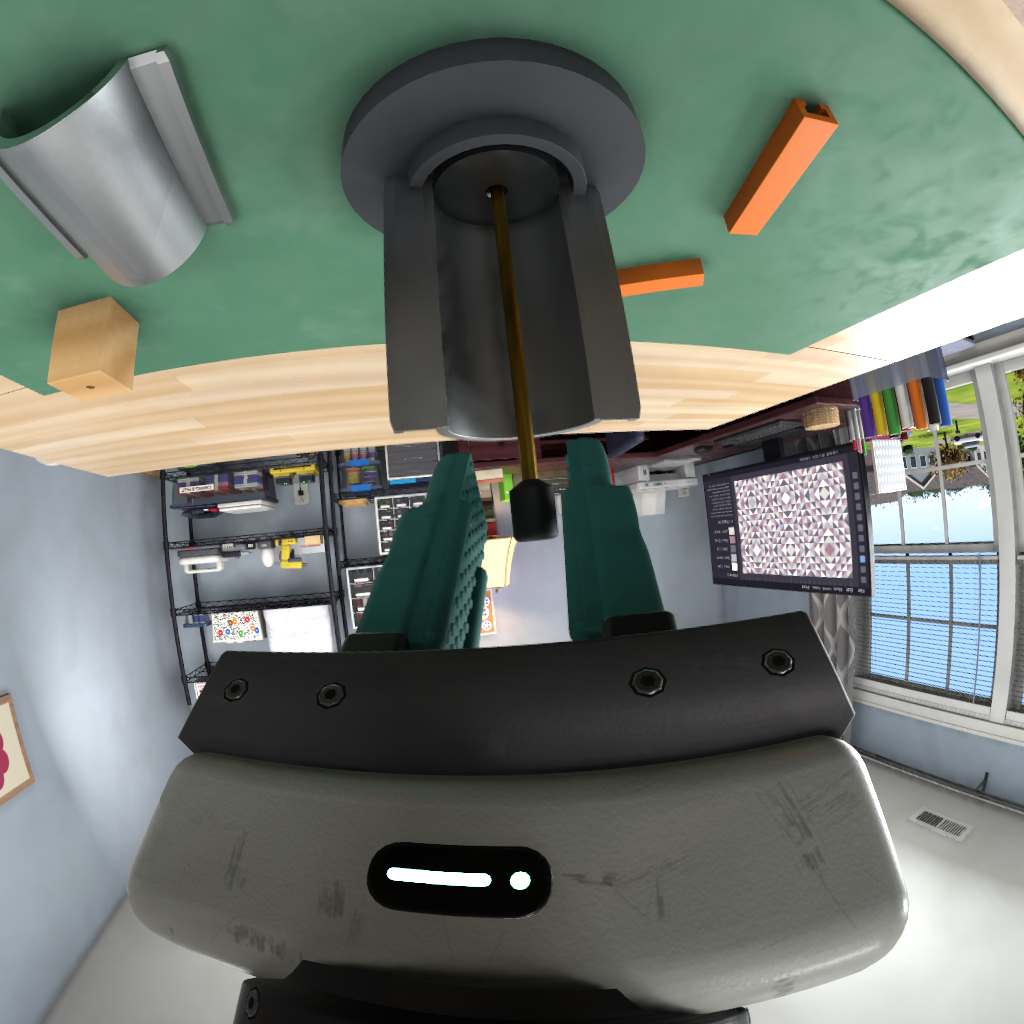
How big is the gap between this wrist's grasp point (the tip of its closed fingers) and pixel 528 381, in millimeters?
48

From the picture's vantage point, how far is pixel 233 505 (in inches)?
87.92

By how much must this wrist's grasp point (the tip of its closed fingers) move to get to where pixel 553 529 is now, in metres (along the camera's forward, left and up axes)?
(-0.003, -0.009, -0.013)

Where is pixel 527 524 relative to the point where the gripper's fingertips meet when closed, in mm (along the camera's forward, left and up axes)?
(-5, -1, -12)

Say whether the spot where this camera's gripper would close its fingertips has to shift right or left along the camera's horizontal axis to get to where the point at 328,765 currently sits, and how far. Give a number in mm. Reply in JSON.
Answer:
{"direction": "left", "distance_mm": 28}

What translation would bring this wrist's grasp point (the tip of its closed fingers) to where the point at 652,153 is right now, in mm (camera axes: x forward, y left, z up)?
(10, -54, 140)

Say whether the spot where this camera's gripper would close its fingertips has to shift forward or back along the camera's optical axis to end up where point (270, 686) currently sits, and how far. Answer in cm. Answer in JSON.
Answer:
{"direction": "back", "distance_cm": 8.7}

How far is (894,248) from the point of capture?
0.216 m

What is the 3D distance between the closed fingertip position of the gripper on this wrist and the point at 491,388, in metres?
0.046

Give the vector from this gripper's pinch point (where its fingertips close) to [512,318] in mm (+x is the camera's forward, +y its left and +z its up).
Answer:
(2, 4, 55)

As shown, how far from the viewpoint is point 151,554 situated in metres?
2.269

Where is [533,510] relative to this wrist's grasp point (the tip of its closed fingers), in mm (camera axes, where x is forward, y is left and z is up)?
(-5, -2, -8)

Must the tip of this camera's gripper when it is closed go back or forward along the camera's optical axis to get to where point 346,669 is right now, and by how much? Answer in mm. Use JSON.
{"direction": "back", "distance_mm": 85}

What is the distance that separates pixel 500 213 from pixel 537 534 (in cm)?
11.4

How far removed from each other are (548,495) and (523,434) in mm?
21

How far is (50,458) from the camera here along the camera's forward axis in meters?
0.474

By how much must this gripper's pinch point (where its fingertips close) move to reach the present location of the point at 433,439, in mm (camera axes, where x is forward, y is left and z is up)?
(620, 128, 106)

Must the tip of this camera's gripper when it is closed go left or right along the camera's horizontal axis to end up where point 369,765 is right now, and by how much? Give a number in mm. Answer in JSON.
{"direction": "left", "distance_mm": 22}

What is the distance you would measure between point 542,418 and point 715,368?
1.370ft

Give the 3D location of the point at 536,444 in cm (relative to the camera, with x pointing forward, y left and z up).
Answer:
(240.3, -11.9, 32.7)
